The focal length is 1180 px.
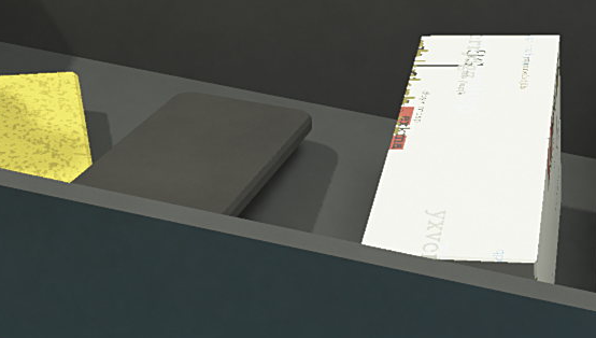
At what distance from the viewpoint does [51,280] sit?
0.400 meters

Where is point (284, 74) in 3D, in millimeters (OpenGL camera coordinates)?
(-7, 51, -634)

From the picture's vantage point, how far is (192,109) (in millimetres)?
593

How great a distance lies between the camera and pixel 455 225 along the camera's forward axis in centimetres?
41.9

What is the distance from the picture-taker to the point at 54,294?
403 millimetres

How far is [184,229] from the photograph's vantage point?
37.3cm

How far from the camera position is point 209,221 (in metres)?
0.373

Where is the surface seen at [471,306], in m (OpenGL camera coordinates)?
(0.054, -0.042, -0.364)

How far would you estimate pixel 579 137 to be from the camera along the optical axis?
615 millimetres

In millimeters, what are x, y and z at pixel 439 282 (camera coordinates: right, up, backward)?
(43, -35, -362)

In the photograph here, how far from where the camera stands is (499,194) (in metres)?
0.430

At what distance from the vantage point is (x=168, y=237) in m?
0.376
